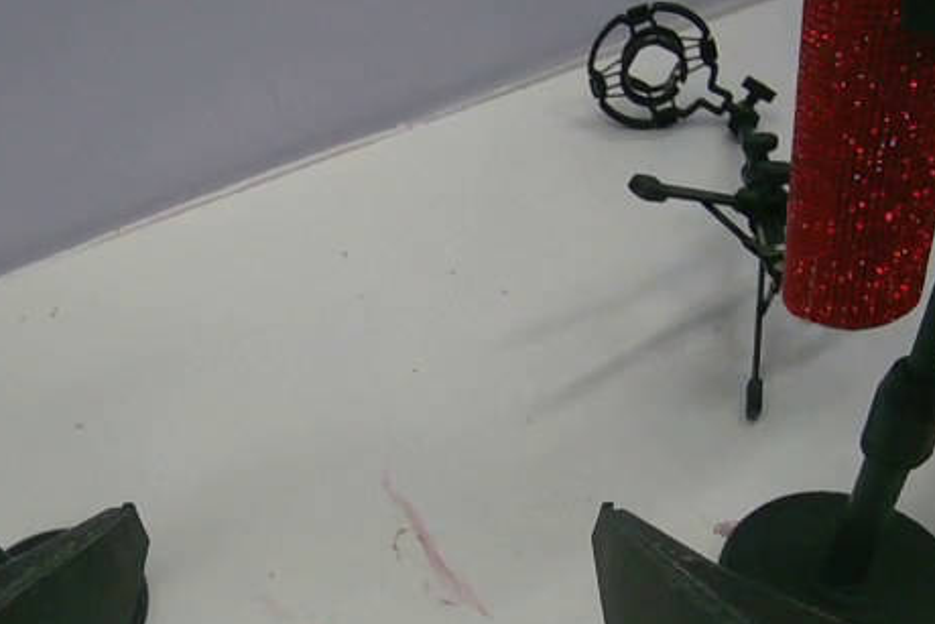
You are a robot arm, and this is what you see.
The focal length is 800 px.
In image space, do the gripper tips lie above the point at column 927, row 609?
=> Yes.
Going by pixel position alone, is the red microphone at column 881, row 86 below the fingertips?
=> No.
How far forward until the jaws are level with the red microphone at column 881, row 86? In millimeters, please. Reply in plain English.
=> Still 105 mm.
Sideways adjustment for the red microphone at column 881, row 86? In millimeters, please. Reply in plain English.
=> Something like 122 mm to the right.
